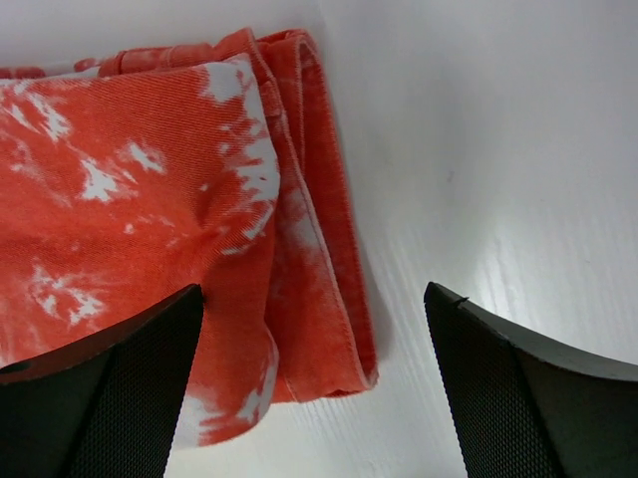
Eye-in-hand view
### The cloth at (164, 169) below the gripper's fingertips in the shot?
No.

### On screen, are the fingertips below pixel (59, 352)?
No.

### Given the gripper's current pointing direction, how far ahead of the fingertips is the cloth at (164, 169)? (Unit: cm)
3.5 cm.

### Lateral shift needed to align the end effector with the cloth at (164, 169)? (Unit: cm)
Should be 5.6 cm to the left.

